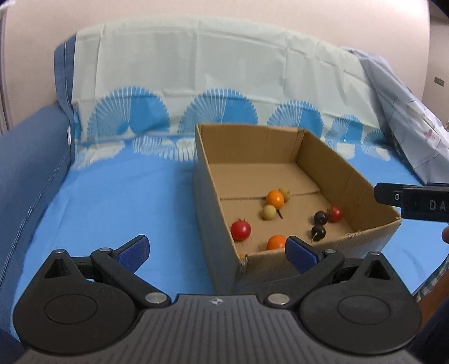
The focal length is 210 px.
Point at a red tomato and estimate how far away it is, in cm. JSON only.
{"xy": [240, 229], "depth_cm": 31.8}
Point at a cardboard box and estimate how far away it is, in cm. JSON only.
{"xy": [240, 162], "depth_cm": 52.0}
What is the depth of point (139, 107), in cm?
57.9
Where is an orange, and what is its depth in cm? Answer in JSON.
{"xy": [275, 198], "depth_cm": 38.5}
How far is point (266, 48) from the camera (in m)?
0.596
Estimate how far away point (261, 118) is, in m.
0.700
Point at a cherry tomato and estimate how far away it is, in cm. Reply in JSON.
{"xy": [336, 214], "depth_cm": 35.6}
